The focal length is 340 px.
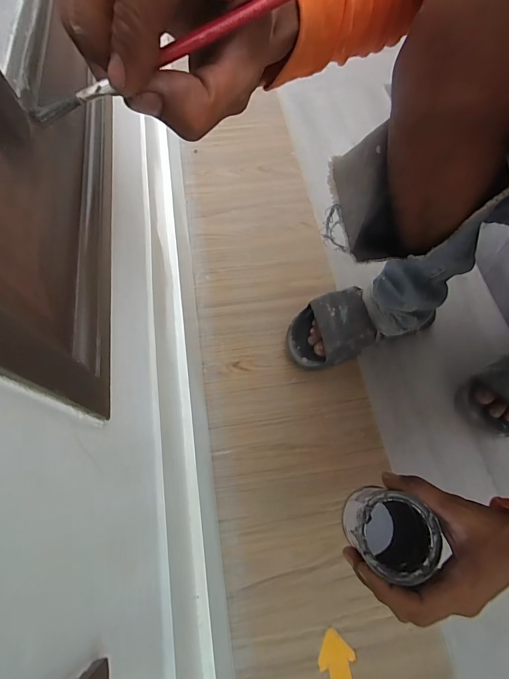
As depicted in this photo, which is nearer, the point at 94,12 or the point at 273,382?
the point at 94,12

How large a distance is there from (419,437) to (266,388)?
26.3 cm

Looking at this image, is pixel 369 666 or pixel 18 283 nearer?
pixel 18 283

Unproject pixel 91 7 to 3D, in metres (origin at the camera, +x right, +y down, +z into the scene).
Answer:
(-0.059, -0.120, 0.121)

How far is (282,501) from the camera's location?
51.6 cm

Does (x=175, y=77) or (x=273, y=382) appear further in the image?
(x=273, y=382)

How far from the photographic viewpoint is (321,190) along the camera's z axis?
77.7 centimetres

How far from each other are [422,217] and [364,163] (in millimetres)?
85

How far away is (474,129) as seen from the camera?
9.70 inches

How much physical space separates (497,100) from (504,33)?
4.1 cm

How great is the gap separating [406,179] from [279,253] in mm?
406

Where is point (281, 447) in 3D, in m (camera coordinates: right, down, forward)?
(0.044, 0.177, 0.548)

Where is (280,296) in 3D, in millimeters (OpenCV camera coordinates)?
(52, -85, 667)

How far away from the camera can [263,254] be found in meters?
0.711

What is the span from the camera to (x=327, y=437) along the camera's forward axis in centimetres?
55.2

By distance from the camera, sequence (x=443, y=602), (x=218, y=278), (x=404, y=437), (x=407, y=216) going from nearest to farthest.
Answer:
(x=443, y=602)
(x=407, y=216)
(x=404, y=437)
(x=218, y=278)

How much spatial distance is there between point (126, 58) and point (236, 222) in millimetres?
649

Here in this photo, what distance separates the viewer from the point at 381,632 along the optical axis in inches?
17.06

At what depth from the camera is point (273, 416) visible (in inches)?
22.38

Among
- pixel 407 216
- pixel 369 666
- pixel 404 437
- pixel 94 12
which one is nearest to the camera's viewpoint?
pixel 94 12

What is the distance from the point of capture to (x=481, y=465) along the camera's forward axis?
528 mm

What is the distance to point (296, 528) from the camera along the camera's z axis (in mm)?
498

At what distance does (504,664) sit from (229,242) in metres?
0.799
